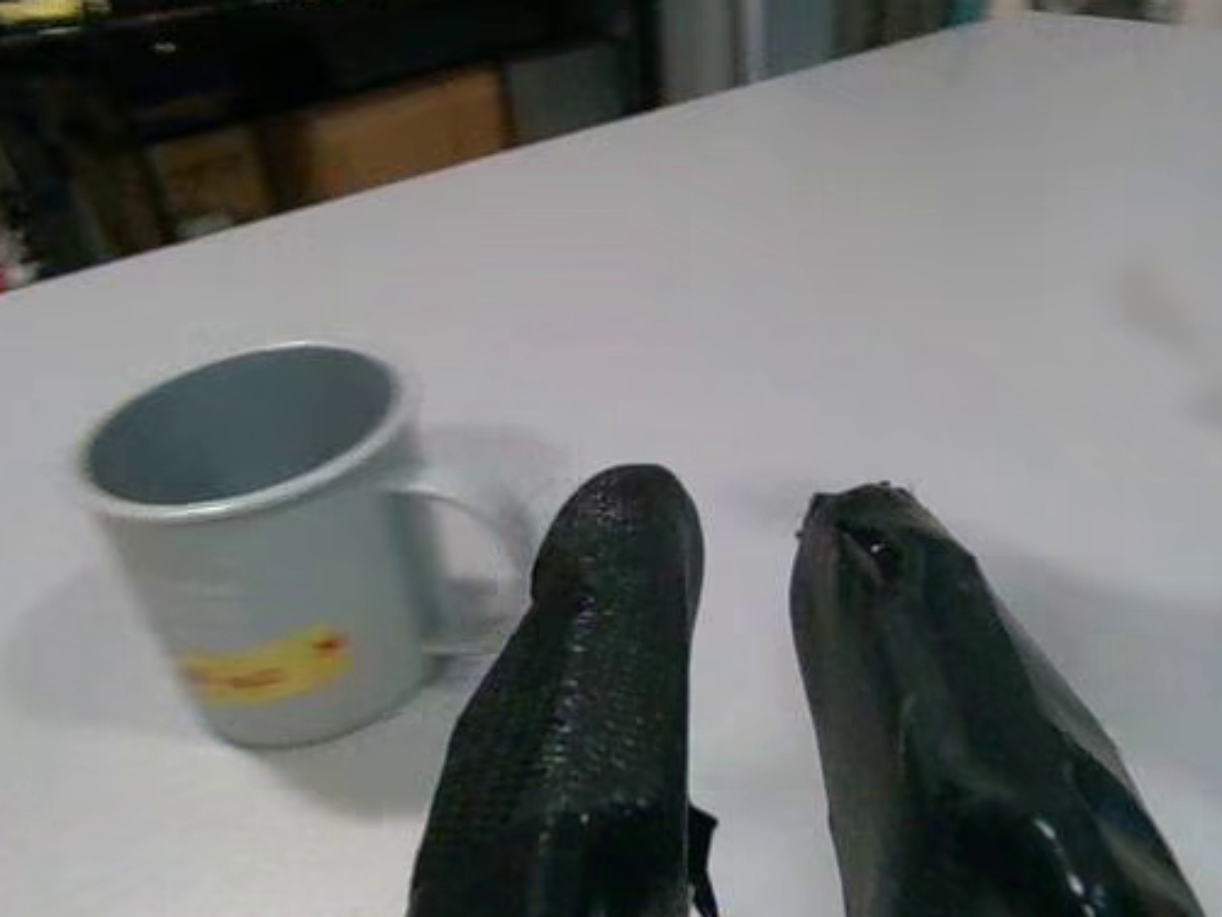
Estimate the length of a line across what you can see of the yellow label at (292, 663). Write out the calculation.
Real span ~ 4.1 cm
Endpoints: (190, 687), (349, 651)
Apparent span = sqrt((349 - 190)**2 + (687 - 651)**2) = 163 px
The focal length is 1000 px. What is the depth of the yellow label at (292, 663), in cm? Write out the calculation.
Depth = focal length * real span / apparent span = 1000 * 4.1 / 163 = 25.2 cm
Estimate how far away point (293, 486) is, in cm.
22.1
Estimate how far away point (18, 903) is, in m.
0.227
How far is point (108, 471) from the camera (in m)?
0.244
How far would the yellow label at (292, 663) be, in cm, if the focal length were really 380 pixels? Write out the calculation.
Depth = focal length * real span / apparent span = 380 * 4.1 / 163 = 9.6 cm
